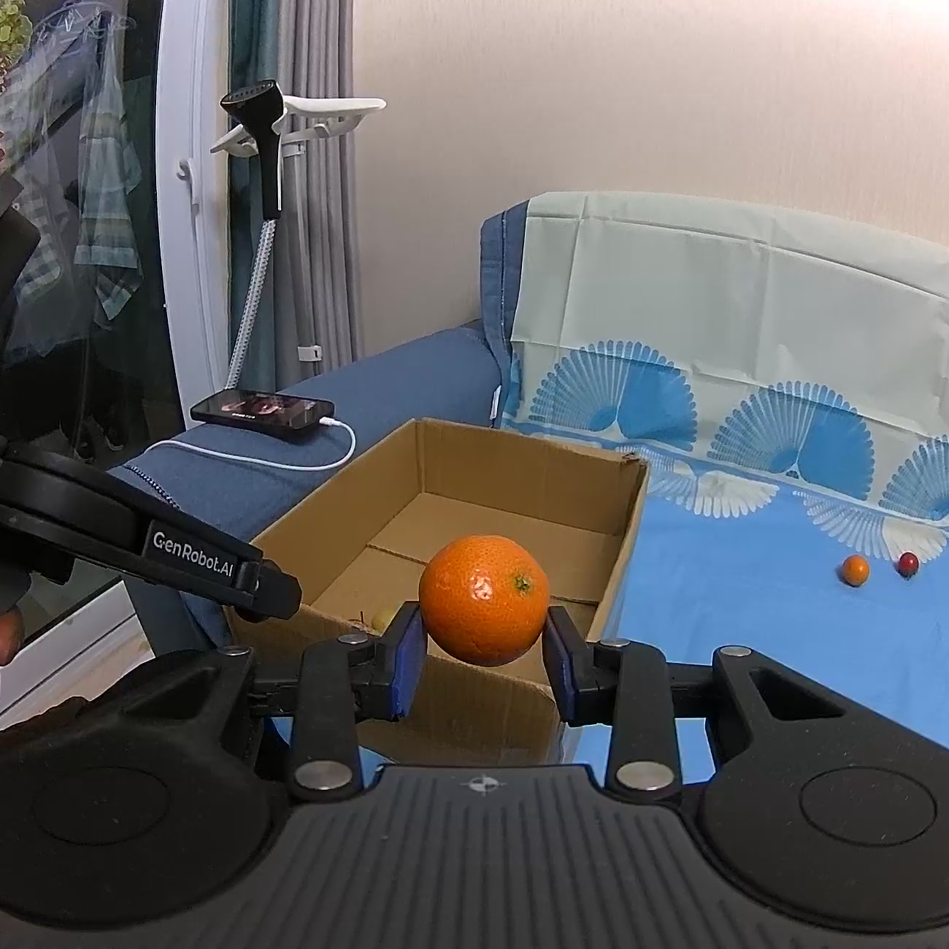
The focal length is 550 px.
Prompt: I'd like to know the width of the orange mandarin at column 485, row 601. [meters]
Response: It's about 0.033 m across.

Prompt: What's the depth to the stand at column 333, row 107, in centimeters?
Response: Roughly 70.9 cm.

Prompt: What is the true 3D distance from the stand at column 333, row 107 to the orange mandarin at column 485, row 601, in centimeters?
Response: approx 90.6 cm

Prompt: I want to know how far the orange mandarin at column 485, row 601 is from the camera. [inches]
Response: The camera is 5.1 in from the orange mandarin at column 485, row 601.

